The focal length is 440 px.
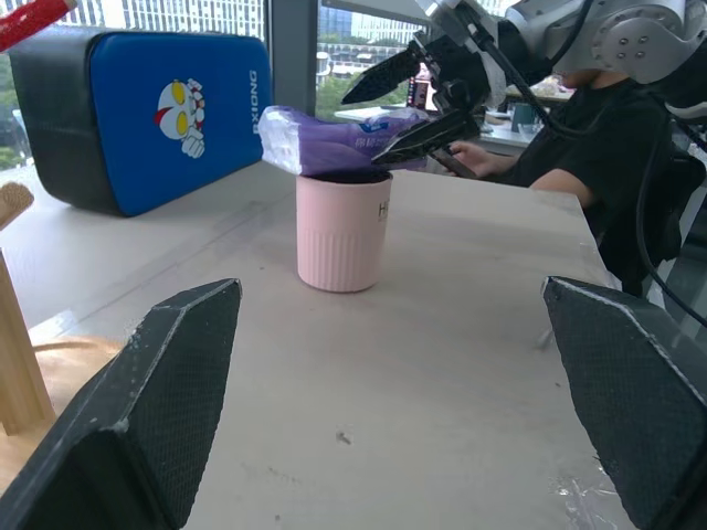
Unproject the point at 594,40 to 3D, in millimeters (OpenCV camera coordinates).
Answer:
(171, -165, 313)

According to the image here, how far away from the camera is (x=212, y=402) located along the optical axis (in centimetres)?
8.1

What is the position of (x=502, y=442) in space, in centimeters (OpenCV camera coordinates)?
(7.2, 8.8, 21.7)

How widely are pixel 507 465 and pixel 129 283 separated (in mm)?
282

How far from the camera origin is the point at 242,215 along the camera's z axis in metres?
0.459

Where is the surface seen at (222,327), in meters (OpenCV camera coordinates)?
(-0.027, 0.012, 0.087)

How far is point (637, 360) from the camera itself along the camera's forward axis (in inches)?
2.71

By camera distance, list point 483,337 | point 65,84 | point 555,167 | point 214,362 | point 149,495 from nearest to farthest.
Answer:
point 149,495 → point 214,362 → point 483,337 → point 65,84 → point 555,167

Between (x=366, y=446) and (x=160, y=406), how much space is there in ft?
0.537

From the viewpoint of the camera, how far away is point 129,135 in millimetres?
402

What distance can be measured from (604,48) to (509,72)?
0.255 ft

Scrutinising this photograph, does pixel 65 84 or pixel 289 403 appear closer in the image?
pixel 289 403

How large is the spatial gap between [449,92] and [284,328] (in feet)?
0.663

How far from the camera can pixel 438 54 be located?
31.8 cm

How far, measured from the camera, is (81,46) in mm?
358

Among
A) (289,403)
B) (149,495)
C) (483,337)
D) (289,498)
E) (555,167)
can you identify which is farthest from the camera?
(555,167)

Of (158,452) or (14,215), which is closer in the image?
(158,452)

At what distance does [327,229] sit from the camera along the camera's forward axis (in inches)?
12.04

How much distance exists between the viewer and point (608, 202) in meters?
0.830

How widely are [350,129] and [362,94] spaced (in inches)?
4.80

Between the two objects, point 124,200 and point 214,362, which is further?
point 124,200

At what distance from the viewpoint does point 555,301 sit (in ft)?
0.330
